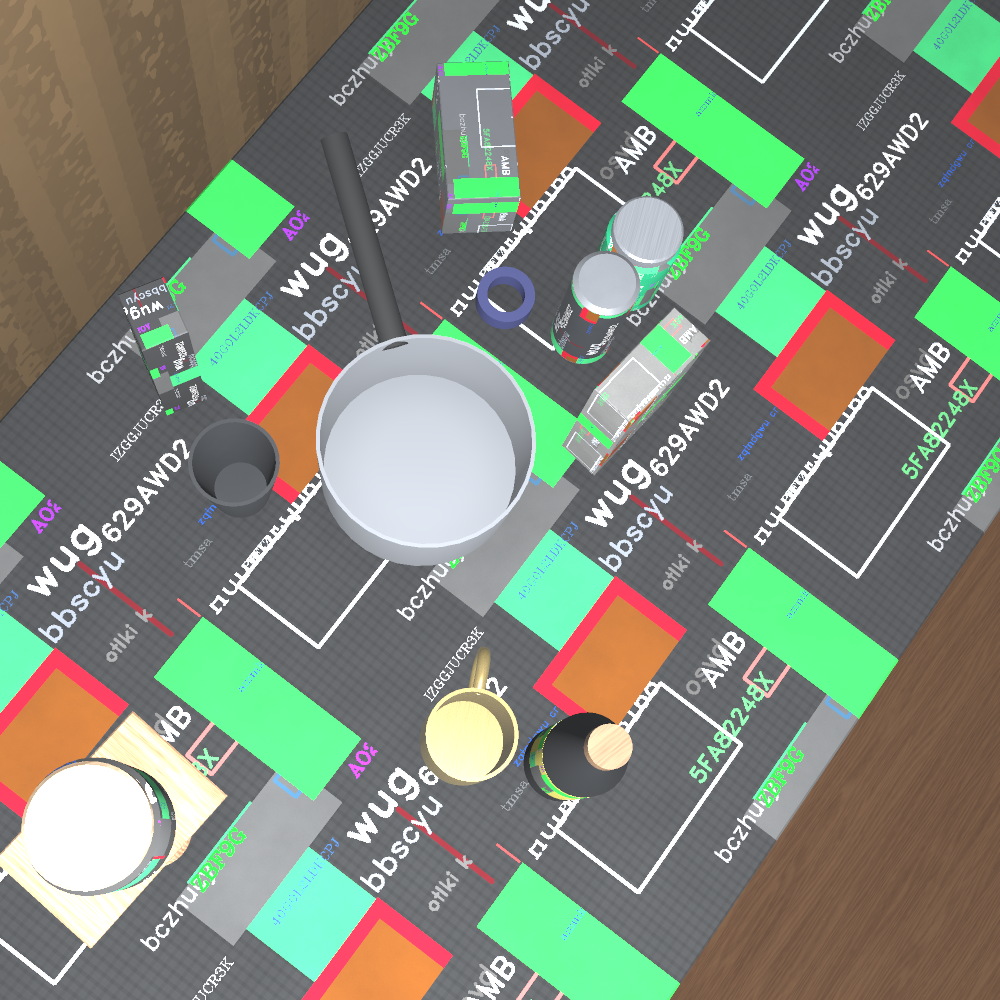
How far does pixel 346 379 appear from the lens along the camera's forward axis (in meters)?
1.228

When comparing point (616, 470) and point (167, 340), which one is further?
point (616, 470)

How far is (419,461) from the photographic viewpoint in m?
1.294

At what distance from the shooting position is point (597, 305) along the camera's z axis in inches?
47.27

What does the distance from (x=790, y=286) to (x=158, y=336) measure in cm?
56.1

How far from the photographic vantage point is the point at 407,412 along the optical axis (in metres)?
1.301

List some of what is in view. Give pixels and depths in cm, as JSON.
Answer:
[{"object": "box", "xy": [164, 344], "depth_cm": 112.2}]

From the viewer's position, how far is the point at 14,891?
1.193 m

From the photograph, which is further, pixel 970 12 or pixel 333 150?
pixel 970 12

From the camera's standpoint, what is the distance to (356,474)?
128.6 centimetres

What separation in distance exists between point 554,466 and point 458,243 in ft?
0.693

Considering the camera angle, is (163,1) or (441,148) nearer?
(441,148)

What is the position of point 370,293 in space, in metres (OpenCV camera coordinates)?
(-0.101, -0.161, 1.221)

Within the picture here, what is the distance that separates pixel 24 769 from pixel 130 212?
0.968 metres

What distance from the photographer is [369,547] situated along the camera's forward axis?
1.255m

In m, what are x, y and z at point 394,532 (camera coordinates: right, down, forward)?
(-0.086, 0.027, 1.279)

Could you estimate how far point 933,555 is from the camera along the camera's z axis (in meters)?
1.327

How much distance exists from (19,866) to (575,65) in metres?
0.830
